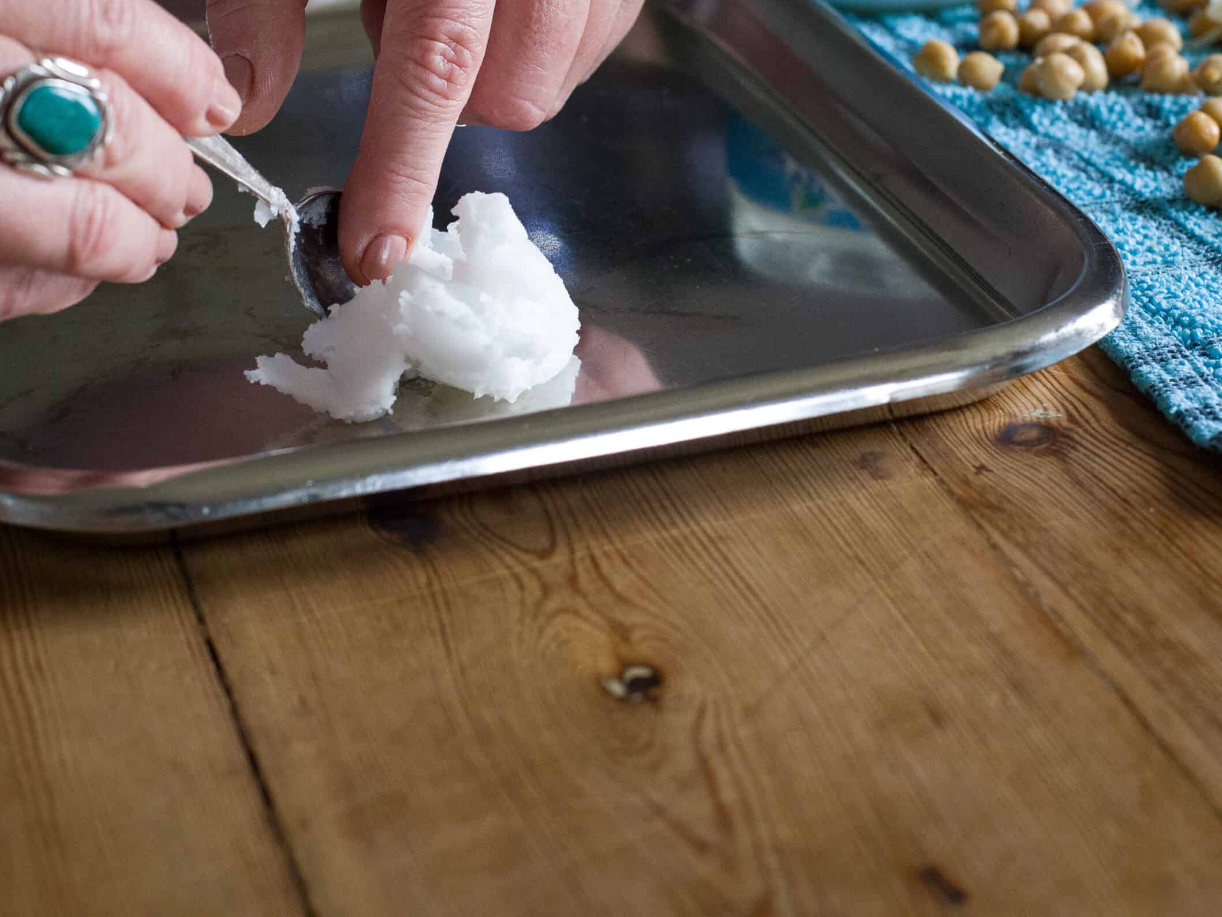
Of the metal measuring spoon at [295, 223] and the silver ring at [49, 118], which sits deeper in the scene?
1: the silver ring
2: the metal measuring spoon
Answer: 2
